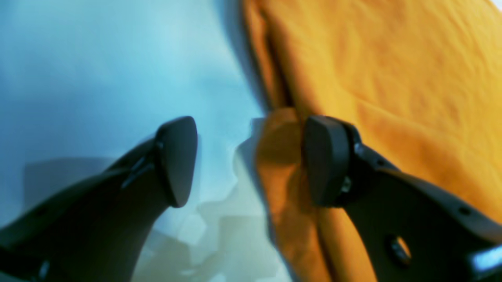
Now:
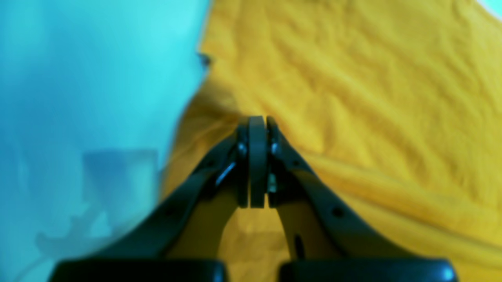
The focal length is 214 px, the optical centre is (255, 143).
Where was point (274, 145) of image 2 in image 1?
on the gripper
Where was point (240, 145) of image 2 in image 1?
on the gripper
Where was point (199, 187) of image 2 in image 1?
on the gripper
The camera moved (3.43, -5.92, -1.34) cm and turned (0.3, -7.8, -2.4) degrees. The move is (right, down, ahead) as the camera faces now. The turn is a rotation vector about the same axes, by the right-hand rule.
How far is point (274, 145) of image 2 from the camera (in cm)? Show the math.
In image 1: it moves with the camera, so can't triangulate
Depth by eye ≈ 9.6 cm
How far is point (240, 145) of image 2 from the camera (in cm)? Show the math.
In image 1: it moves with the camera, so can't triangulate
Depth by eye ≈ 9.6 cm
